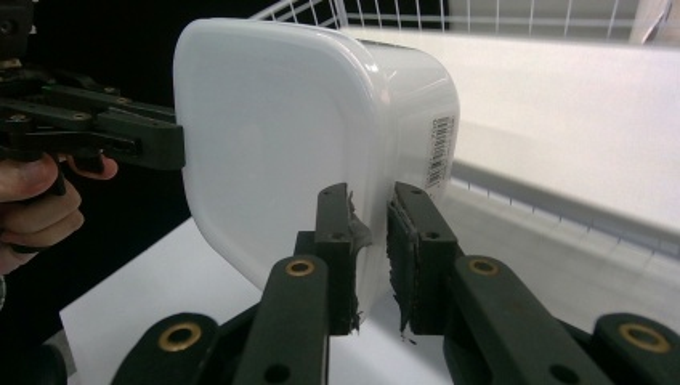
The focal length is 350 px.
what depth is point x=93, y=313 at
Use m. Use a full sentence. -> Point x=93, y=313 lies at roughly 0.448 m from the camera.
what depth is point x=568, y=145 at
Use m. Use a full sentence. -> Point x=568, y=145 lies at roughly 0.175 m from the camera.
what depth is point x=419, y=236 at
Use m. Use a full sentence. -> Point x=419, y=236 lies at roughly 0.077 m from the camera.
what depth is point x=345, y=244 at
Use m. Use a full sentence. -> Point x=345, y=244 lies at roughly 0.075 m from the camera.
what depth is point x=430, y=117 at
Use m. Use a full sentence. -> Point x=430, y=117 lies at roughly 0.129 m from the camera.
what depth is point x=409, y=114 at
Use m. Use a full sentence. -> Point x=409, y=114 lies at roughly 0.114 m from the camera.
